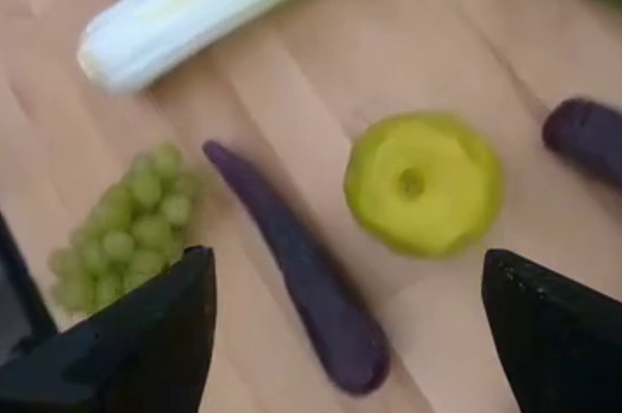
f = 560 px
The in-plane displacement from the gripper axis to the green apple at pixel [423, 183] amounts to 4.2 centimetres right and 3.6 centimetres down.
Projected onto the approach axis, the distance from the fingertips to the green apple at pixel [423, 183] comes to 13.9 centimetres.
